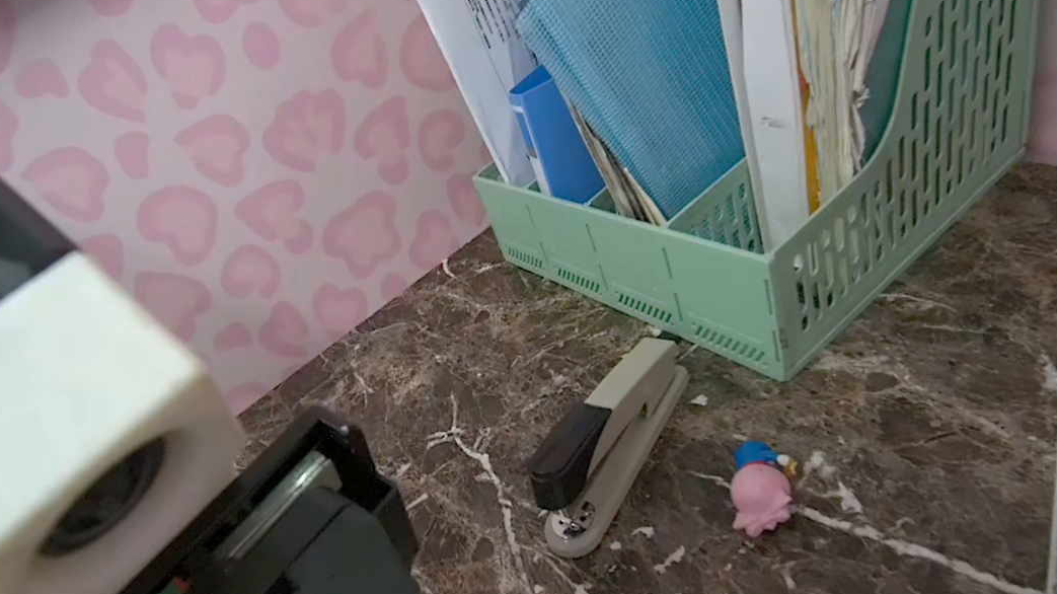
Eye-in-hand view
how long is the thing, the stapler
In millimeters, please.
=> 140
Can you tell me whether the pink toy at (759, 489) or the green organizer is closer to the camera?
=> pink toy
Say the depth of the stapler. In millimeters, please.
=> 395
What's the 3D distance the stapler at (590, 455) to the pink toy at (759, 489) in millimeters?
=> 91
